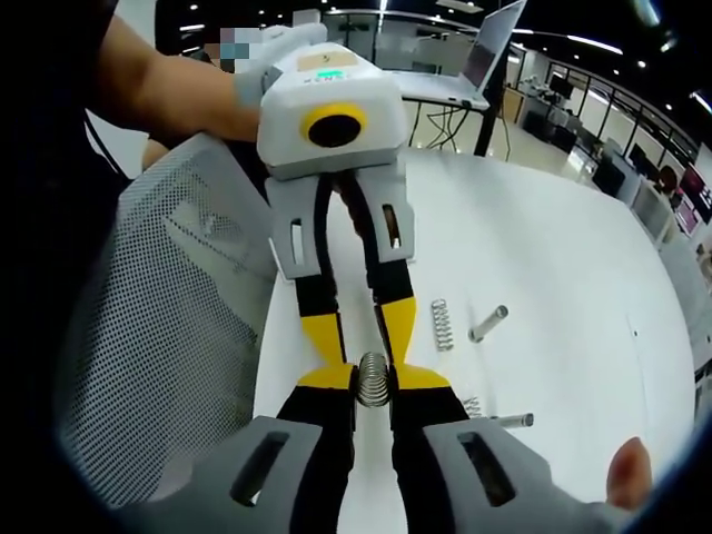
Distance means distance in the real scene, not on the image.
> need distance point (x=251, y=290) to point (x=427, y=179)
~33.5 cm
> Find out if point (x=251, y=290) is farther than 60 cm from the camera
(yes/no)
no
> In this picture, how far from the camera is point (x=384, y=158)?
~12.1 cm
